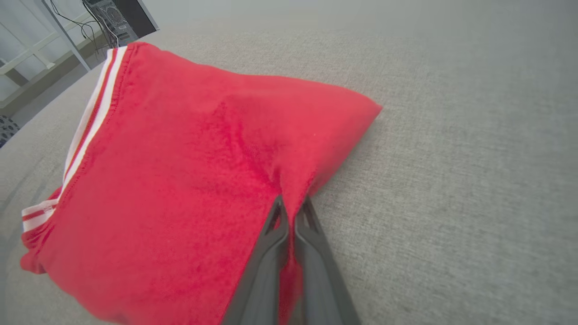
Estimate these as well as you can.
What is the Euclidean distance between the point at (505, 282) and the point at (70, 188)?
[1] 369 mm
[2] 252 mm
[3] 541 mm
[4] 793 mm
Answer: 2
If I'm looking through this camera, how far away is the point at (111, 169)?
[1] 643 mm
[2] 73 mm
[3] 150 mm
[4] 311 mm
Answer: 3
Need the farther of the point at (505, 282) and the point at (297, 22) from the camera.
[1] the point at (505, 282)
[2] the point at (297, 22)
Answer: 2
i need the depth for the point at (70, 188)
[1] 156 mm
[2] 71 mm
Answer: 1
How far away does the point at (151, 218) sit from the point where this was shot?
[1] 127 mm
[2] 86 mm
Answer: 1
